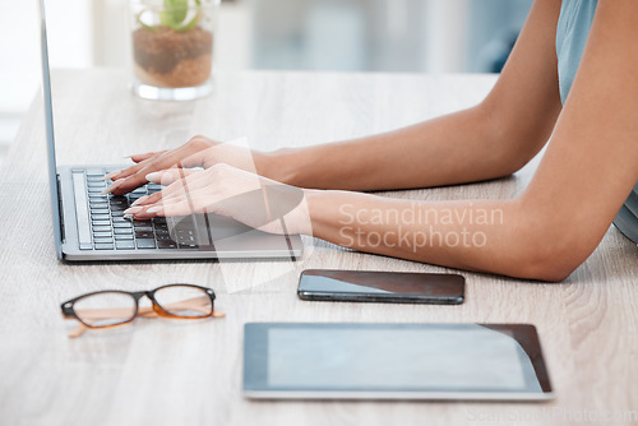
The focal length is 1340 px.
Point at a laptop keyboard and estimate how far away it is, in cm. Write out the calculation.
Pixel: (132, 228)
Endpoints: (88, 205), (198, 246)
Size in pixels = sqrt((198 - 88)^2 + (246 - 205)^2) = 117 px
Real size: about 11.1 cm
Depth = focal length * real size / size in pixels = 1340 * 11.1 / 117 = 127.1 cm
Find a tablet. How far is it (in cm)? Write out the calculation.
Pixel: (392, 361)
Endpoints: (244, 359), (545, 366)
Size in pixels = sqrt((545 - 244)^2 + (366 - 359)^2) = 301 px
Real size: about 24.2 cm
Depth = focal length * real size / size in pixels = 1340 * 24.2 / 301 = 107.7 cm
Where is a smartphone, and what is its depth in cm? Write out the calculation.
Pixel: (382, 287)
Endpoints: (299, 285), (465, 290)
Size in pixels = sqrt((465 - 299)^2 + (290 - 285)^2) = 166 px
Real size: about 14.7 cm
Depth = focal length * real size / size in pixels = 1340 * 14.7 / 166 = 118.7 cm
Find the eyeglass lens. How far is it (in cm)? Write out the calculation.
Pixel: (105, 309)
Endpoints: (74, 310), (134, 306)
Size in pixels = sqrt((134 - 74)^2 + (310 - 306)^2) = 60 px
Real size: about 5.1 cm
Depth = focal length * real size / size in pixels = 1340 * 5.1 / 60 = 113.9 cm
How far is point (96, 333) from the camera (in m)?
1.12
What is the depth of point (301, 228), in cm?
128.5
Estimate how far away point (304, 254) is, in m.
1.27
